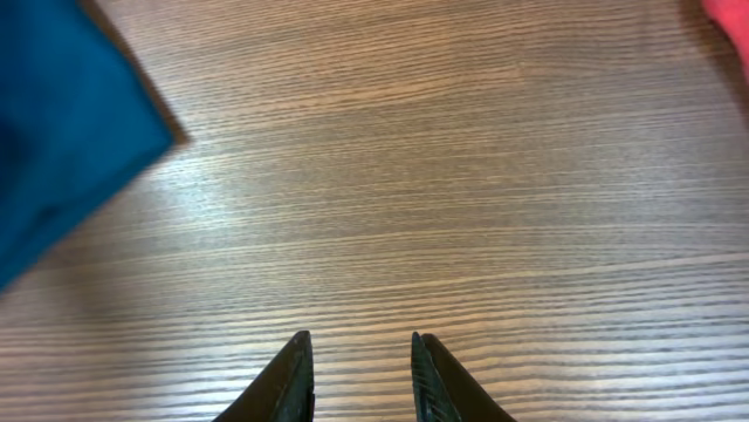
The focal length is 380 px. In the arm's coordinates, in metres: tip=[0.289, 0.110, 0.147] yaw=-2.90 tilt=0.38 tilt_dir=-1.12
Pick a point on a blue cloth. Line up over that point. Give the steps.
Blue cloth: at (84, 133)
Going straight down, the gripper lands at: (391, 250)
Offset right in the image ≈ -0.218 m
Offset up in the image ≈ 0.080 m
Image right, in the arm's axes = (cos(yaw), sin(yaw)) = (cos(-2.90), sin(-2.90)) = (-0.971, -0.239)
Image up, in the arm's axes = (-sin(yaw), cos(yaw)) = (0.239, -0.971)
Move = offset right · image right + offset up · image up = -0.218 · (-0.971, -0.239) + 0.080 · (0.239, -0.971) = (0.231, -0.026) m
New position = tip + move = (0.289, 0.110) + (0.231, -0.026) = (0.520, 0.084) m
Distance to move = √(0.231² + (-0.026)²) = 0.232 m
Lined up already (within 0.02 m)? 0.232 ≥ 0.02, so no
